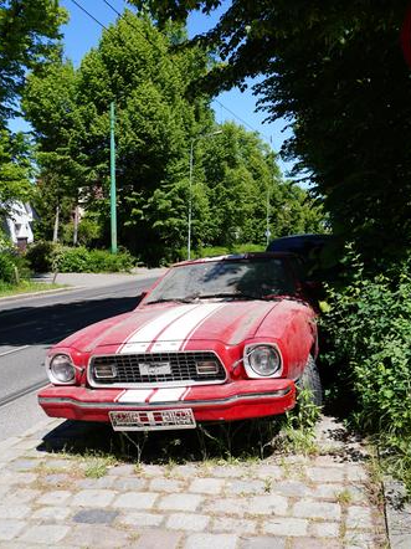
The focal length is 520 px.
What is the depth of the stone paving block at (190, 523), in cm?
290.2
